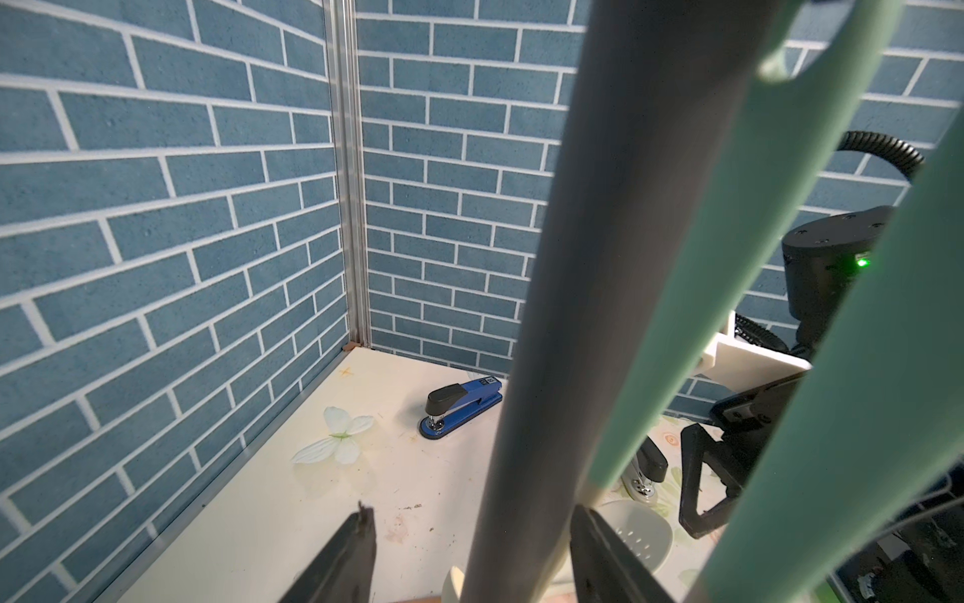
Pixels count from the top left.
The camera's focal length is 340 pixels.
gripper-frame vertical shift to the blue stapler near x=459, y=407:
26.0 cm down
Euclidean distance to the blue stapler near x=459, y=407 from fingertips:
43.8 cm
